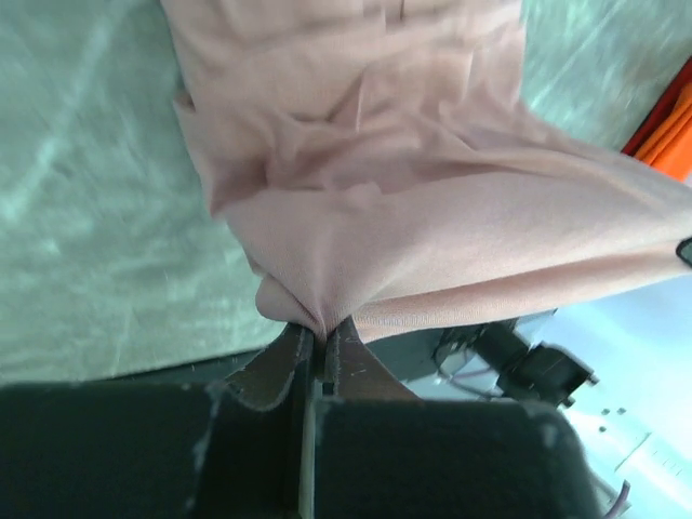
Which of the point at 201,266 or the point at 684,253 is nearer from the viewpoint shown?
the point at 684,253

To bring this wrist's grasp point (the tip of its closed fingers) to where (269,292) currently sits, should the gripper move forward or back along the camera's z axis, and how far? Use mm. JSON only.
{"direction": "back", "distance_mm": 28}

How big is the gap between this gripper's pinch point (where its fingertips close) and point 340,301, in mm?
26

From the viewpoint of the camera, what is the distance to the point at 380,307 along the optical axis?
0.512 feet

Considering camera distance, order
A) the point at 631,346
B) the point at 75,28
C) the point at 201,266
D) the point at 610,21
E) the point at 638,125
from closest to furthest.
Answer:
1. the point at 75,28
2. the point at 201,266
3. the point at 610,21
4. the point at 638,125
5. the point at 631,346

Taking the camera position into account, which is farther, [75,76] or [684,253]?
[684,253]

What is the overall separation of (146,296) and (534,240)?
0.213 meters

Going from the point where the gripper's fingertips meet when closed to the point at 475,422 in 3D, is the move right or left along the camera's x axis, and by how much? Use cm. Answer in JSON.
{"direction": "right", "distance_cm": 1.6}

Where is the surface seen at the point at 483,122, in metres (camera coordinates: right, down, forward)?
(0.088, -0.088, 0.267)

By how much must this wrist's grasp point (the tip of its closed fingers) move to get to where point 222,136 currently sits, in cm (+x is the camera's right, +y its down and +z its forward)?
(-5.2, -7.7, 4.9)

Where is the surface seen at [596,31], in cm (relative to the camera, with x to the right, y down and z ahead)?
(20.8, -19.0, 34.5)

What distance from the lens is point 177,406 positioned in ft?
0.108

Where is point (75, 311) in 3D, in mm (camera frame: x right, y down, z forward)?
(-147, 27, 229)

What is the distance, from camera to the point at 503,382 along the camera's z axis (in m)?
0.541

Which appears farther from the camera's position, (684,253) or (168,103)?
(684,253)

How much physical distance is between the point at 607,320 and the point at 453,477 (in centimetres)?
86.8

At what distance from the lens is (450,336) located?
1.797 ft

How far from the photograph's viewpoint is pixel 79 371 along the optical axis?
10.04 inches

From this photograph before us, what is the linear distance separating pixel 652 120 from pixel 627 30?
0.181 metres

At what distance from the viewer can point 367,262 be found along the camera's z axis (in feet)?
0.442

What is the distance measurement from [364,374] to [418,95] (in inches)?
8.10

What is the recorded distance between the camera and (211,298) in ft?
0.923

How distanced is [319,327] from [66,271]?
166mm

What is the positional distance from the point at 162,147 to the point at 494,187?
0.155 metres

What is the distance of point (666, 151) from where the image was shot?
488 millimetres

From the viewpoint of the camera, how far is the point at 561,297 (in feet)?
0.653

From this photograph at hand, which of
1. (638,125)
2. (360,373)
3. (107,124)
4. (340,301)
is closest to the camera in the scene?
(360,373)
